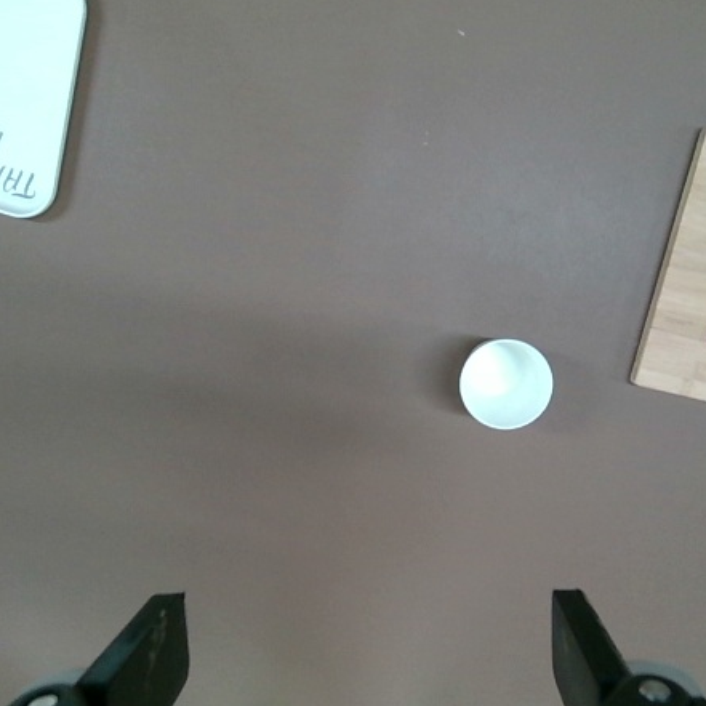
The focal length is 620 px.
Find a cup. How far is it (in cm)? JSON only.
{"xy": [505, 377], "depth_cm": 57.1}
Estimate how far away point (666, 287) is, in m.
0.57
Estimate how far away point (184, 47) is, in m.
0.55
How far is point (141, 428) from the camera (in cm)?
61.2
